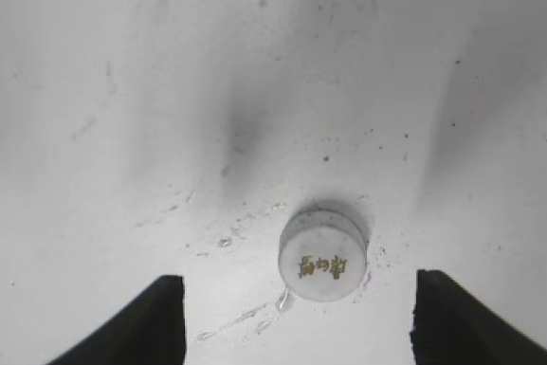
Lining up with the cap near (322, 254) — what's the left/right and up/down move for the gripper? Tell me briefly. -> Correction is 0.7 centimetres to the right and 0.0 centimetres up.
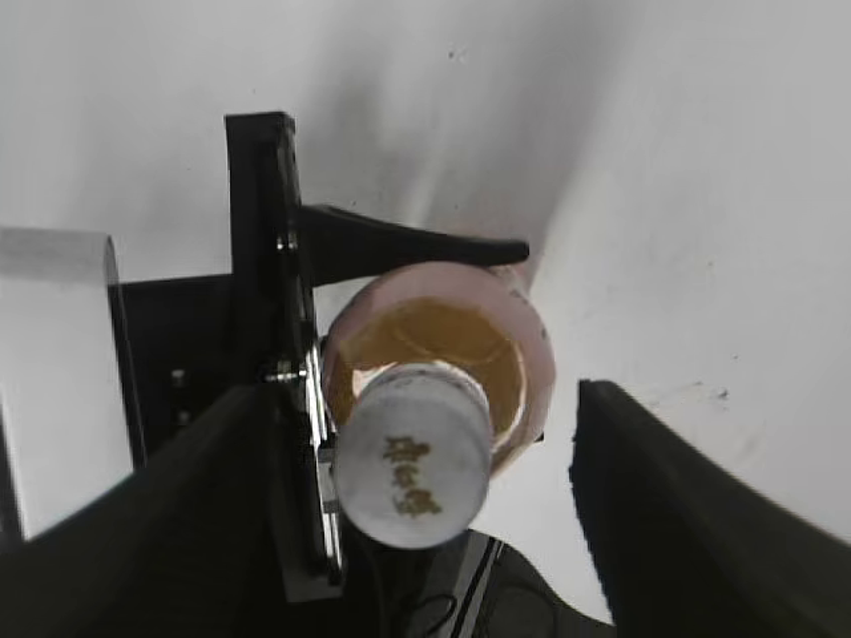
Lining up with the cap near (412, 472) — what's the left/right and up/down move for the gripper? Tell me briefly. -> Correction is 0.2 centimetres to the left and 0.2 centimetres down.
